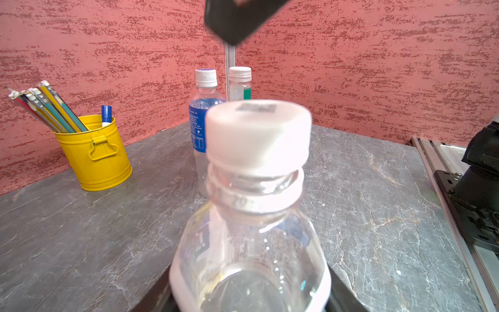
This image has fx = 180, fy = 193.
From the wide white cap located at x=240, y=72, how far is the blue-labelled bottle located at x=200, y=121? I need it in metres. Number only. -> 0.110
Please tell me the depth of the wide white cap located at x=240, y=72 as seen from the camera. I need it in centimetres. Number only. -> 30.0
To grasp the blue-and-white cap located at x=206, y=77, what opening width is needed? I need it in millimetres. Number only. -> 30
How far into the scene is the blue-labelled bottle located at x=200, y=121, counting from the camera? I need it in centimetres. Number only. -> 26.2
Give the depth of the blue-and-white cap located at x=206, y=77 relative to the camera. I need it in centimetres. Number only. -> 25.0
